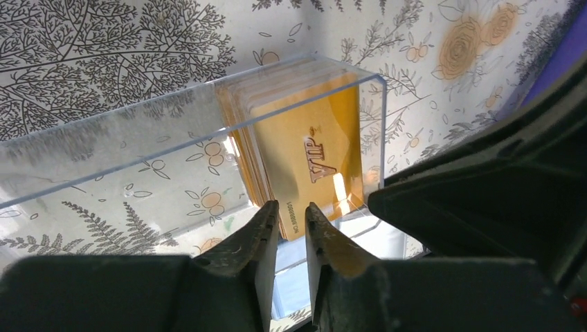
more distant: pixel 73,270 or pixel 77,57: pixel 77,57
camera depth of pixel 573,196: 9.0 cm
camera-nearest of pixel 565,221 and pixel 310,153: pixel 565,221
